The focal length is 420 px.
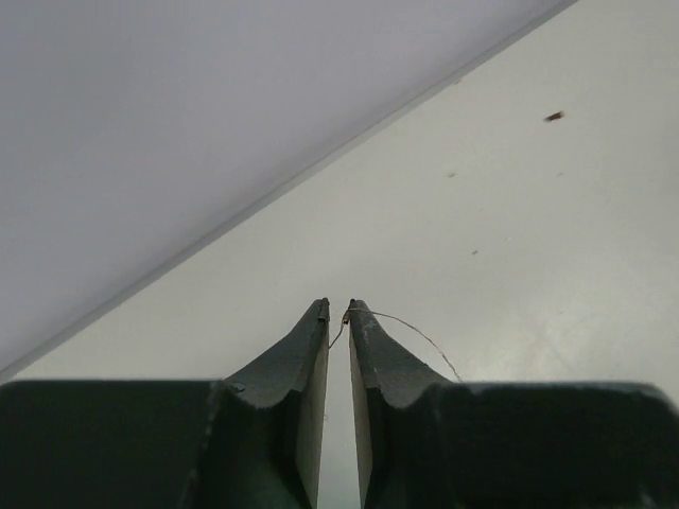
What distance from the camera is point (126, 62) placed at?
0.27 meters

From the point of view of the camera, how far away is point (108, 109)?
0.941 ft

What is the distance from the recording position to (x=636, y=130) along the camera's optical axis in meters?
0.43

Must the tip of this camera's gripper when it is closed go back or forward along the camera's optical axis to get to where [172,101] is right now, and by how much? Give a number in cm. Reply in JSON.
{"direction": "forward", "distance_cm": 16.0}

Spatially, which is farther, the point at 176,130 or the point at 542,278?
the point at 542,278

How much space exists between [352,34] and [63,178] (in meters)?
0.26

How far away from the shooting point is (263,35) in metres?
0.30

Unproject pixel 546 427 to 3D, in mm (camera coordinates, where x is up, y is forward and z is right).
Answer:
(-13, 31, 16)

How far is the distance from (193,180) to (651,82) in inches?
19.19

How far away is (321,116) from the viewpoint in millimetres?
422

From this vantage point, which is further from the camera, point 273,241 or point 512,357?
point 273,241

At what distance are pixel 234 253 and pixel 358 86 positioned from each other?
22.2 centimetres

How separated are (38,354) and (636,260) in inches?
25.73

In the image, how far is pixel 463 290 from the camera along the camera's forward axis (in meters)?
0.42

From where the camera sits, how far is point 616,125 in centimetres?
43.3

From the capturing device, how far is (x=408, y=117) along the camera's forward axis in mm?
474

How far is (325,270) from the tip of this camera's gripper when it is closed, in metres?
0.30

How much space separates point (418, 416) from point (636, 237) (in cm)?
46.1

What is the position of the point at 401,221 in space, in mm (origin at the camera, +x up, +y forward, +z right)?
(43, 446, 64)

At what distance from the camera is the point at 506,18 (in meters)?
0.45

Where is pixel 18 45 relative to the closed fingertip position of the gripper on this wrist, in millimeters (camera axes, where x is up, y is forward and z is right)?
(135, 77, -176)

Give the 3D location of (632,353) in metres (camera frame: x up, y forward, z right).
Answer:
(-0.086, 0.380, 0.269)

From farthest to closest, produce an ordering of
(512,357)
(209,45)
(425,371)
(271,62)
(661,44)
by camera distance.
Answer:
(661,44), (512,357), (271,62), (209,45), (425,371)

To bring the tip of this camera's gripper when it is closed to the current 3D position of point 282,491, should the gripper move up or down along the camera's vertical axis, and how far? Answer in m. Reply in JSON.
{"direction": "down", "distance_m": 0.021}

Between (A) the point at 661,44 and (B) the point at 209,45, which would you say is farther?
(A) the point at 661,44

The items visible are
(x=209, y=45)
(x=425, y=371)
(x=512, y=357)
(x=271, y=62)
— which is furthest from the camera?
(x=512, y=357)

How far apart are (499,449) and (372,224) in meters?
0.42
